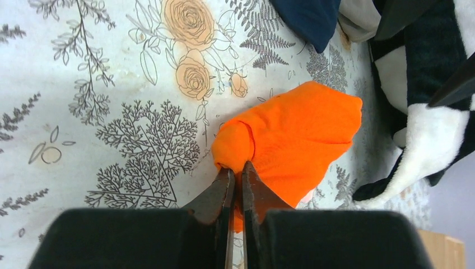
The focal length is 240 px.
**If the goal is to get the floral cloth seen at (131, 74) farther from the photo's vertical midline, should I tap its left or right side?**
right

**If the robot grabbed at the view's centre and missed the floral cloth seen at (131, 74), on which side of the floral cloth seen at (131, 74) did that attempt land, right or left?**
right

